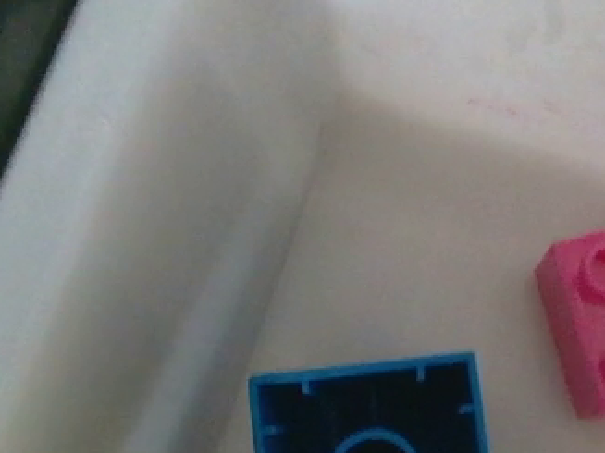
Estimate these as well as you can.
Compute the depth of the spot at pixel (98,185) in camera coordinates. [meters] 0.077 meters.
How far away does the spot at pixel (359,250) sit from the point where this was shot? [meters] 0.147 meters.
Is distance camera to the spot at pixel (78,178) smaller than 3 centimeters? No.
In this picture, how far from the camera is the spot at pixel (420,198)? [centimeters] 14.8 centimeters.
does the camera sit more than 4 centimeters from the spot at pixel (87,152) Yes.
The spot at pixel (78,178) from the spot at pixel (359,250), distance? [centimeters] 7.8 centimeters.
